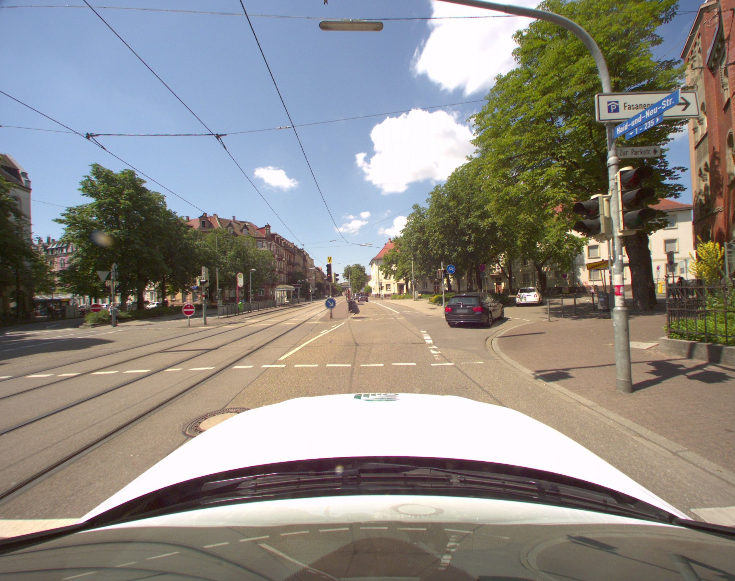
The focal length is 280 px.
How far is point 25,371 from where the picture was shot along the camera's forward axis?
257 inches

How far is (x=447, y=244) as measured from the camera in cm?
2292

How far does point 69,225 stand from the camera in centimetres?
2071

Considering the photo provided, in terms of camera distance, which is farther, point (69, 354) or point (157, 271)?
point (157, 271)

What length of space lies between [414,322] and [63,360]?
1238 cm

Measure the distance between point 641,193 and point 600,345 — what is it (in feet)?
14.1

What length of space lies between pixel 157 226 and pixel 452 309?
27721 millimetres

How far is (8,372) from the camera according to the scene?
21.6 feet

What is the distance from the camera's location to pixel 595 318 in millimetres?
11500

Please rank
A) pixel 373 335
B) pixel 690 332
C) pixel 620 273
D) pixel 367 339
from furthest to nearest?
pixel 373 335
pixel 367 339
pixel 690 332
pixel 620 273

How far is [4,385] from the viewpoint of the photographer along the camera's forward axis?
17.4ft

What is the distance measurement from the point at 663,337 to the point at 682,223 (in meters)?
44.8

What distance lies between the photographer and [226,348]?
27.3ft

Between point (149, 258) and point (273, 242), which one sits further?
point (273, 242)

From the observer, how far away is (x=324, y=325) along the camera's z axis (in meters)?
13.6

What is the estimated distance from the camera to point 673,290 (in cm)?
539

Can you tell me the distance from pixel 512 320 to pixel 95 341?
58.7ft

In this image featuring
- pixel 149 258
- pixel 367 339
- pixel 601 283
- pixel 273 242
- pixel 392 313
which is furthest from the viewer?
pixel 273 242

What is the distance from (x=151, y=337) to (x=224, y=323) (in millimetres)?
5046

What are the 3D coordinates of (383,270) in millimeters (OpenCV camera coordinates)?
(2626, -4322, 64783)

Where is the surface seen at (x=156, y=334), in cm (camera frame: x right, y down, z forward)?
(-990, 208, 1263)

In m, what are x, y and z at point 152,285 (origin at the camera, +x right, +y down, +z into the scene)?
(-24.68, -0.40, 30.77)

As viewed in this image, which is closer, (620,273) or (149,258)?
(620,273)
